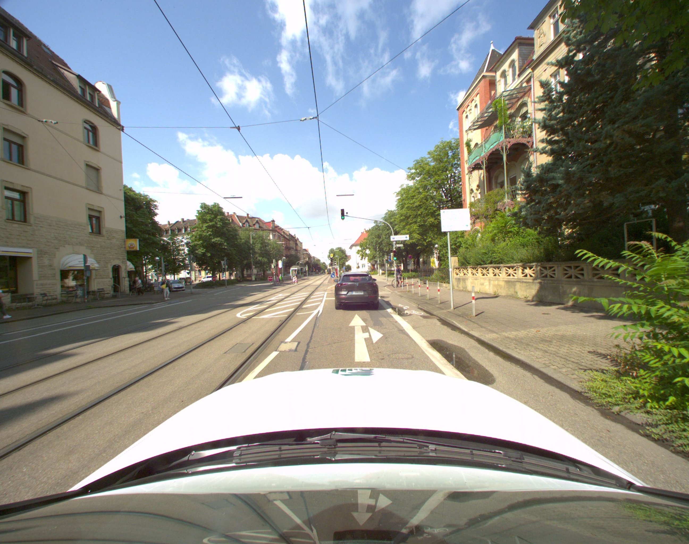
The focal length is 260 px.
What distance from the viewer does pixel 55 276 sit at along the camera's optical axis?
17.3 m

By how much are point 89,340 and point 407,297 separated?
11970mm

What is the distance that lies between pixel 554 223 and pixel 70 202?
28797 millimetres

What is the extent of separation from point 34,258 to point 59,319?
25.6 ft

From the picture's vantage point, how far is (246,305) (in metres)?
12.6

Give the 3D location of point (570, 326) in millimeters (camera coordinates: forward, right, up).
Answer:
(5923, 5088, -1262)

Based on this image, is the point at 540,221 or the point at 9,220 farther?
the point at 9,220

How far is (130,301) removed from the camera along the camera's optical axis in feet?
61.7

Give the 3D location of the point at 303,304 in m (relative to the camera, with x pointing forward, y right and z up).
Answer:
(12.15, -2.13, -1.56)

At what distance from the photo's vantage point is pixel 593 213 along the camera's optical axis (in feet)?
21.3

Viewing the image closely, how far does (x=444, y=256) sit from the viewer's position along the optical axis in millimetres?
17581

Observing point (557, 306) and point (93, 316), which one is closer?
point (557, 306)

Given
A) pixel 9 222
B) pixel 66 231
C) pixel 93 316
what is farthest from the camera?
pixel 66 231

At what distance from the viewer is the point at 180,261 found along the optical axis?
5541cm

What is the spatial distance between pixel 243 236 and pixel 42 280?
43.5m

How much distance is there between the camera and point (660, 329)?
255 centimetres

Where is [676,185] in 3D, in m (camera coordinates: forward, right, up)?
(6.14, 7.79, 2.00)

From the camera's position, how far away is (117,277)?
22.6 meters

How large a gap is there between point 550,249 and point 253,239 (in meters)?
62.7

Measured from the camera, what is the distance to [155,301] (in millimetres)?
18468

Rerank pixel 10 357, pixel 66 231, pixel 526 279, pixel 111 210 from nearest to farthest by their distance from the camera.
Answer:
1. pixel 10 357
2. pixel 526 279
3. pixel 66 231
4. pixel 111 210

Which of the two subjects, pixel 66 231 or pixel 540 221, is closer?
pixel 540 221

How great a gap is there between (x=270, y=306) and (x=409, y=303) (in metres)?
6.46
